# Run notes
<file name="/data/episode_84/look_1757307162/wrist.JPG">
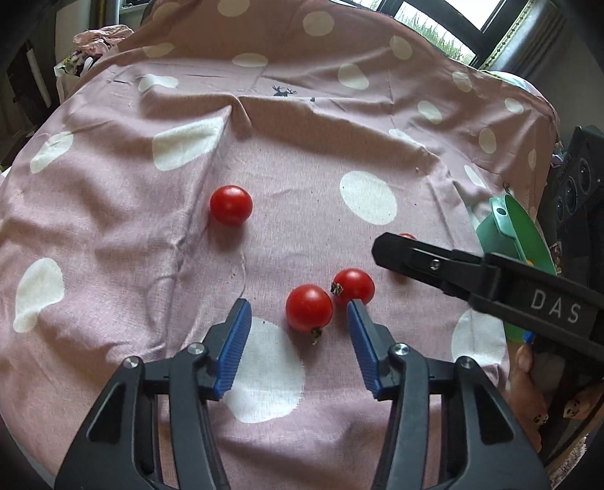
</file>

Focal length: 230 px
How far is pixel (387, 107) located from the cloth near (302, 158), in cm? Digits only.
25.8

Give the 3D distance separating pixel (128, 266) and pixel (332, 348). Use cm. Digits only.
13.7

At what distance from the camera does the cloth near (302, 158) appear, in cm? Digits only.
22.2

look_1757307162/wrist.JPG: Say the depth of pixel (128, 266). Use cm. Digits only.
10.9

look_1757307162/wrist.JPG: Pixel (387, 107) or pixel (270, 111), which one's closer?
pixel (270, 111)

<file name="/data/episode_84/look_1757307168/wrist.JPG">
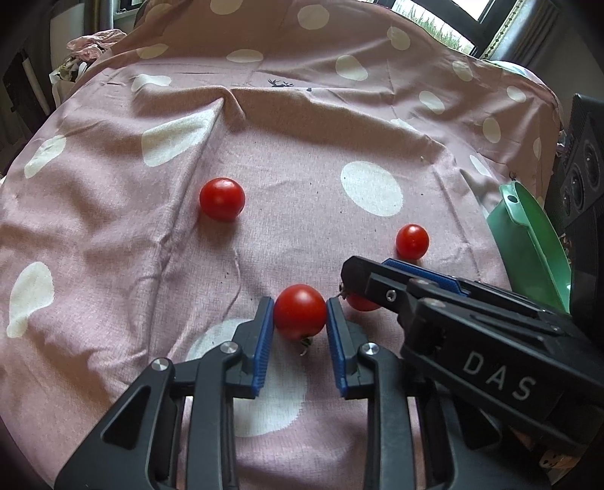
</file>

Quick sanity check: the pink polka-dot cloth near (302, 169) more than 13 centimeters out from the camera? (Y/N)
Y

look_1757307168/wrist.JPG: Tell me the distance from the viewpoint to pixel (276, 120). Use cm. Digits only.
20.6

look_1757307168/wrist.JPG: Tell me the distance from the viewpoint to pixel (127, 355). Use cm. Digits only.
6.7

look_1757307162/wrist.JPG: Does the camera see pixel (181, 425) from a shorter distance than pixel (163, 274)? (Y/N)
Y

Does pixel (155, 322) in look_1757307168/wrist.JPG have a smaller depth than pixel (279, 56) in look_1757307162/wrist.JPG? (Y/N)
Y

